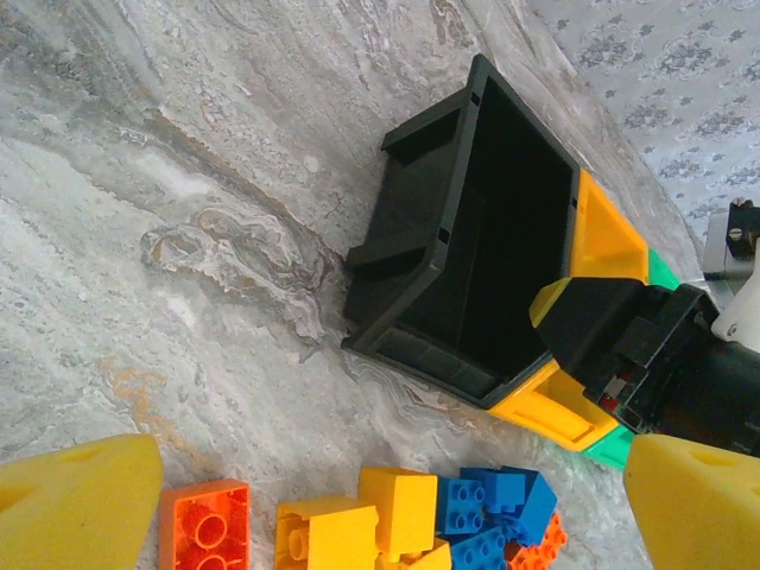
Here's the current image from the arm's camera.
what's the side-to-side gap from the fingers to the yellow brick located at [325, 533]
3 centimeters to the left

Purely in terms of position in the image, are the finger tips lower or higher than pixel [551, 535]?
higher

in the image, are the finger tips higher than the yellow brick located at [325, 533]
yes

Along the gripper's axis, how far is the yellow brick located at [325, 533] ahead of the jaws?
7 centimeters

